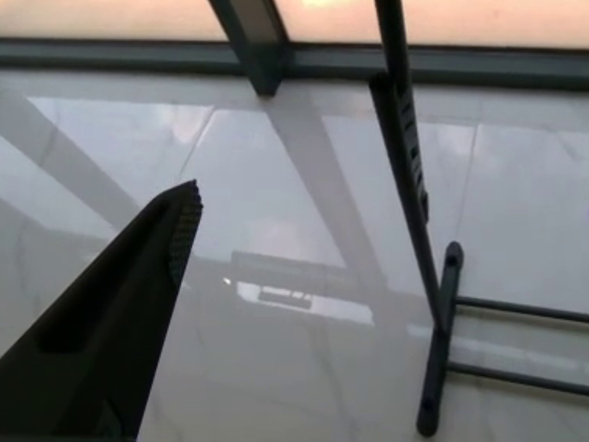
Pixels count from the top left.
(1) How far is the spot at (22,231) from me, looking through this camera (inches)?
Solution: It's 48.5 inches away.
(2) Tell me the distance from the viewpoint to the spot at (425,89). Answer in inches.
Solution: I'd say 44.0 inches.
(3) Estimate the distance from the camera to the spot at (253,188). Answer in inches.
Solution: About 44.1 inches.
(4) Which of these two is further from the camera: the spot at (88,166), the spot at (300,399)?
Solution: My answer is the spot at (88,166).
